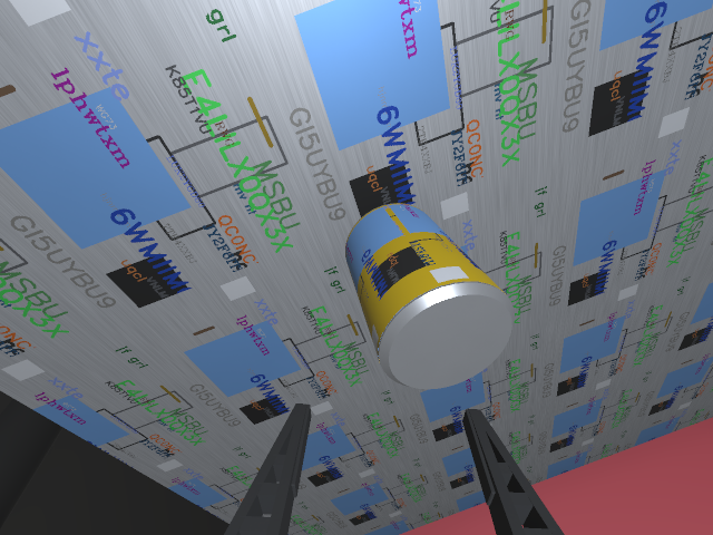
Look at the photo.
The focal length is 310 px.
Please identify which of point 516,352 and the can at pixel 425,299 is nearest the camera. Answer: Pretty sure it's the can at pixel 425,299.
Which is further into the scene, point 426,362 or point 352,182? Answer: I think point 352,182.
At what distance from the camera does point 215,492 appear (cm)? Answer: It's roughly 39.3 cm from the lens.
